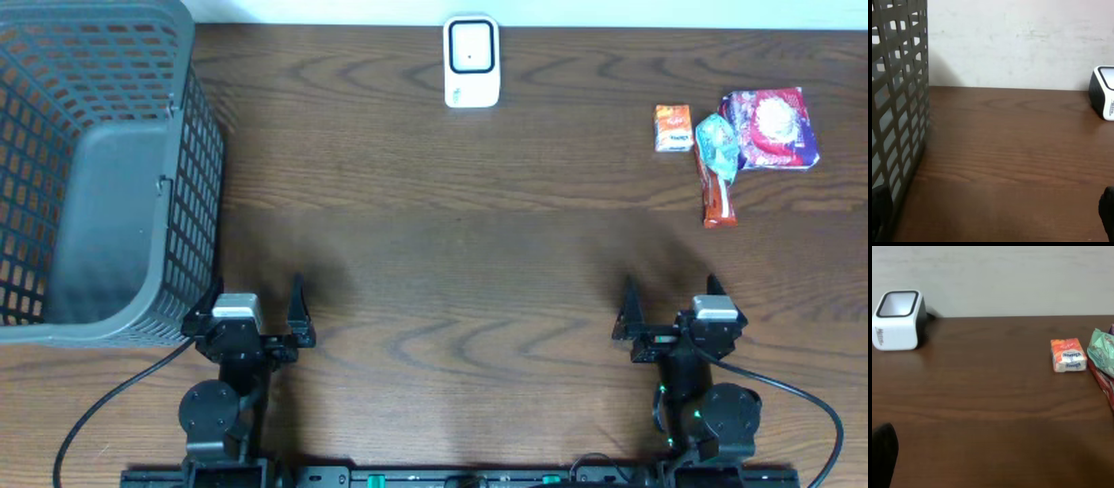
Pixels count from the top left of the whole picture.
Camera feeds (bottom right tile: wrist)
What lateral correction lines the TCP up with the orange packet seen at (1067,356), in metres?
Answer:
right: 0.088 m
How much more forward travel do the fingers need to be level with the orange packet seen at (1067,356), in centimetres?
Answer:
28.9 cm
